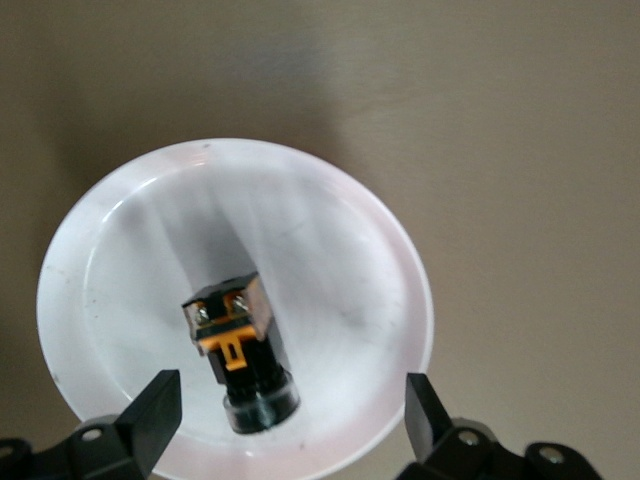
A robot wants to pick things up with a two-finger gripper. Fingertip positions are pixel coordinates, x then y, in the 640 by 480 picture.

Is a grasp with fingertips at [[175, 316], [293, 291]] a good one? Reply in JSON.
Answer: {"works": true}

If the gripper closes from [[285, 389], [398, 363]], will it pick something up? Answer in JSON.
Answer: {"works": false, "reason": "finger_hits_object"}

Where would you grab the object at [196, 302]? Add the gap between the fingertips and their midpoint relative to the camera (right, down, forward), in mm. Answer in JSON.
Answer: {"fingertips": [[205, 360], [292, 316]], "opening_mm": 51, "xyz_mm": [-37, 49, 195]}

